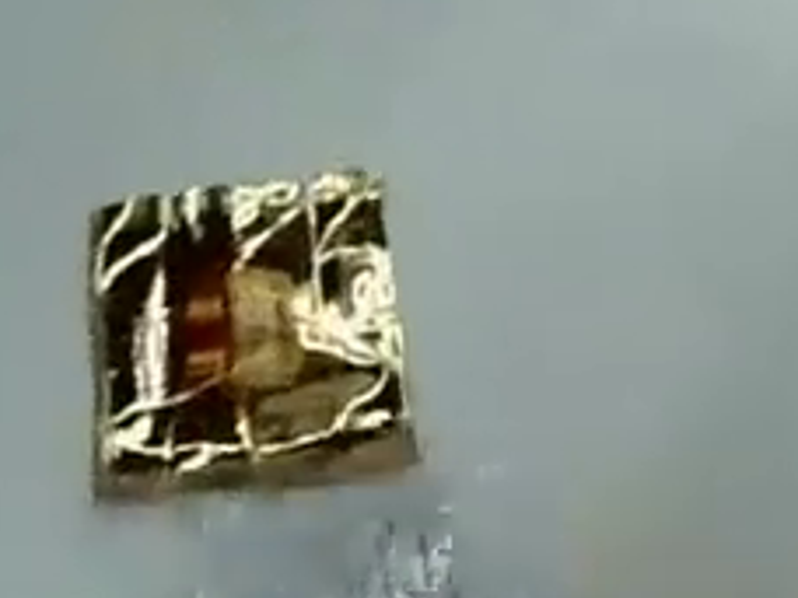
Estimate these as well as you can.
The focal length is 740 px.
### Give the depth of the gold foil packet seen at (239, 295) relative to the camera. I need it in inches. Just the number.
6

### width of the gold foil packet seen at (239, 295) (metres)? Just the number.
0.06

